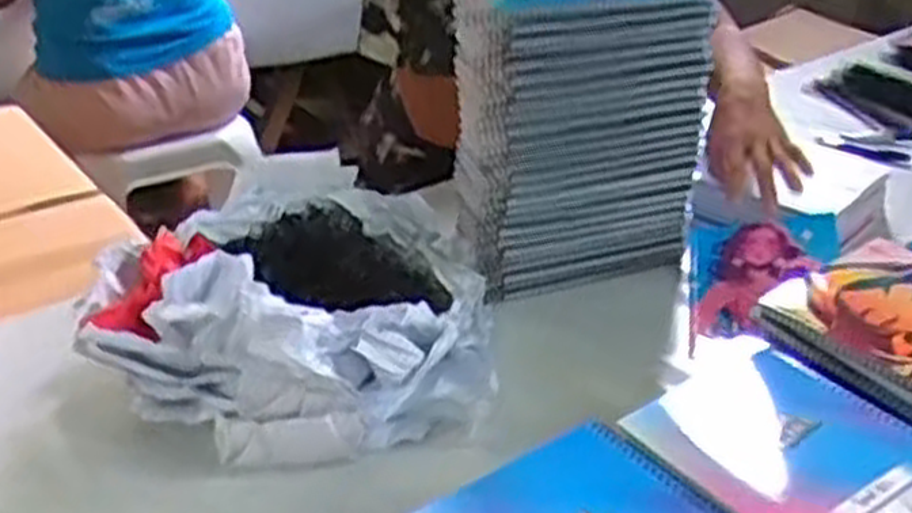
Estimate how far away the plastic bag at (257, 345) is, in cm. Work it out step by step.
Edges: (74, 345), (485, 308)
Actual span: about 35.2 cm
Apparent span = sqrt((485 - 74)^2 + (345 - 308)^2) = 413 px
Focal length: about 1070 px
Depth = focal length * actual span / apparent span = 1070 * 35.2 / 413 = 91.2 cm
